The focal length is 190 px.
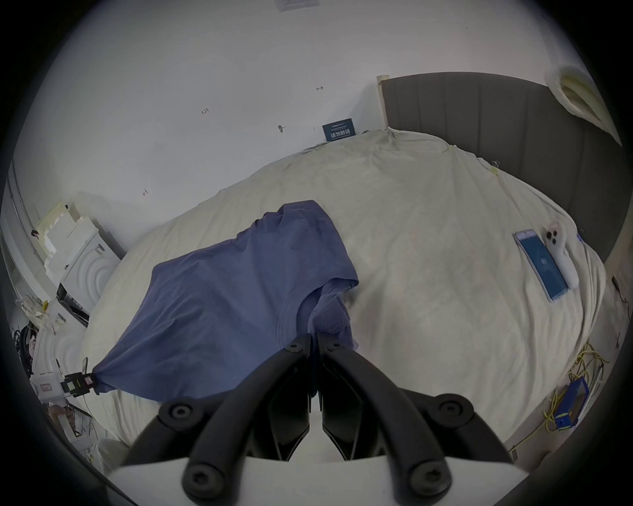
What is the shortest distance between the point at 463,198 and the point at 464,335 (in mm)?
284

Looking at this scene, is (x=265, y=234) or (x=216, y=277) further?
(x=265, y=234)

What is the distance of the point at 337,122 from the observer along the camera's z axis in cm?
87.4

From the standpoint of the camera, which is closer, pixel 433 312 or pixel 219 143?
pixel 433 312

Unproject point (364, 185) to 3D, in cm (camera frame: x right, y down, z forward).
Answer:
(12.3, -17.5, 45.1)

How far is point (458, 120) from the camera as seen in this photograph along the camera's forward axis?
373 millimetres

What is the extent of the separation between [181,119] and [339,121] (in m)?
0.877

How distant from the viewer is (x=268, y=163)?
3.158 feet

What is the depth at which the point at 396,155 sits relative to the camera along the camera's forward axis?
0.521 m

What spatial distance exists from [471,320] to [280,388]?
0.248 meters

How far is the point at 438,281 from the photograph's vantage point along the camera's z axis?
0.231m

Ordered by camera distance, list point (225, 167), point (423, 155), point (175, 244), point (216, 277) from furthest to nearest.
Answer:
point (225, 167), point (175, 244), point (423, 155), point (216, 277)

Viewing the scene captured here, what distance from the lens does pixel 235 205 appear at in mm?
653

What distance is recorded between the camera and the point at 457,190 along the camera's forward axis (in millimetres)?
325

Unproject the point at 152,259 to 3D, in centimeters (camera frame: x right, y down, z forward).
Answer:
(-71.9, 2.4, 61.4)

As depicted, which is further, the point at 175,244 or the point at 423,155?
the point at 175,244

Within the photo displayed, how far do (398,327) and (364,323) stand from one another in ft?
0.148

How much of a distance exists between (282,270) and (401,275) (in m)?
0.185

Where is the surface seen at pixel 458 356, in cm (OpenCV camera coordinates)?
(16.9, 12.3, 15.9)

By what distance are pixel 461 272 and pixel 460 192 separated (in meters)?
0.213

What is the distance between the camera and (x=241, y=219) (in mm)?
532

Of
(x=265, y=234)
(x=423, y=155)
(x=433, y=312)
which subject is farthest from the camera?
(x=423, y=155)

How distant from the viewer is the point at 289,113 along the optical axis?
0.802 metres
